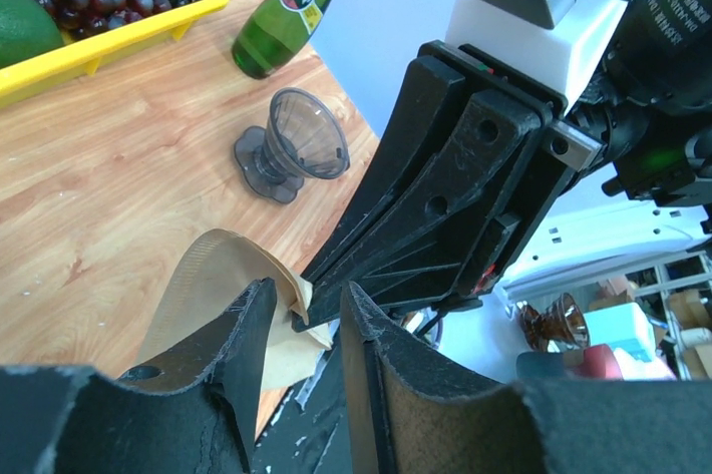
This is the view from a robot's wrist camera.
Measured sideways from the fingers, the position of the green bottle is three centimetres to the left.
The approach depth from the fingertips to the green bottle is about forty-one centimetres.
